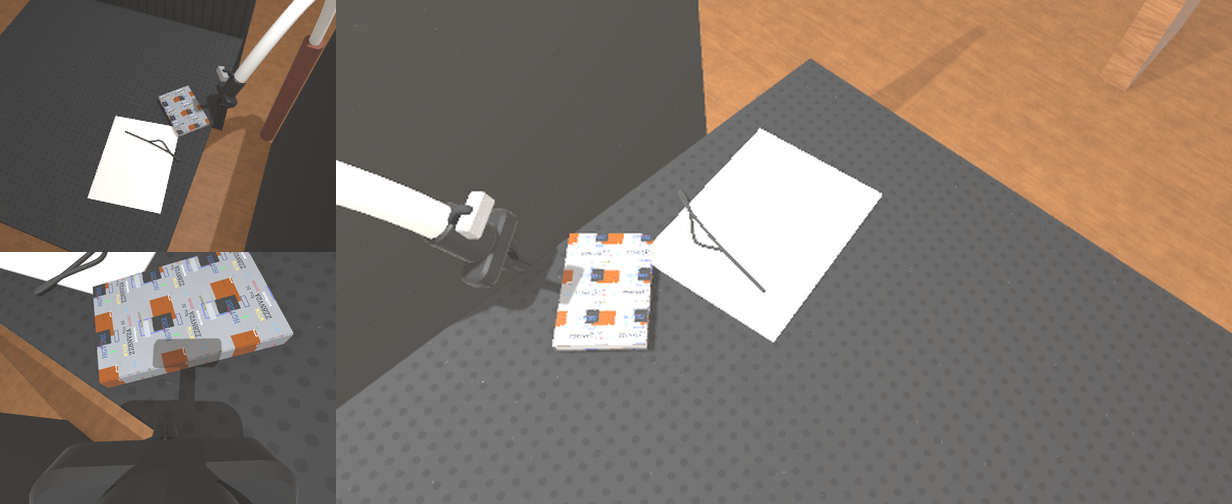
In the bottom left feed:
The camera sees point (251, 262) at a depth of 0.188 m.
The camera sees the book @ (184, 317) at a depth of 0.177 m.
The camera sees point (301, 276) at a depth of 0.194 m.
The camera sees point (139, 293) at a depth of 0.197 m.
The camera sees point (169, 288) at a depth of 0.193 m.
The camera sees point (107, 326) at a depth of 0.188 m.
